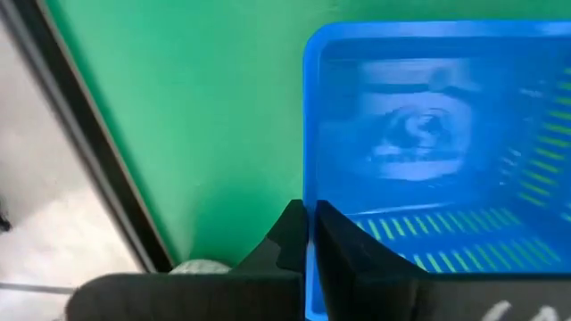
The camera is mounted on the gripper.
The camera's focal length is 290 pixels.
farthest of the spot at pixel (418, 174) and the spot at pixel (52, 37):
spot at pixel (52, 37)
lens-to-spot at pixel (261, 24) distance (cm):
17
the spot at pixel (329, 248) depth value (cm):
8
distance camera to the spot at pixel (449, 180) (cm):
18
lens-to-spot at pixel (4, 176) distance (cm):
32
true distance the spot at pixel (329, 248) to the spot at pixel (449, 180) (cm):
14
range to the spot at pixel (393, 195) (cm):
19
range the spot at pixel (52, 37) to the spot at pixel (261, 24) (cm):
16
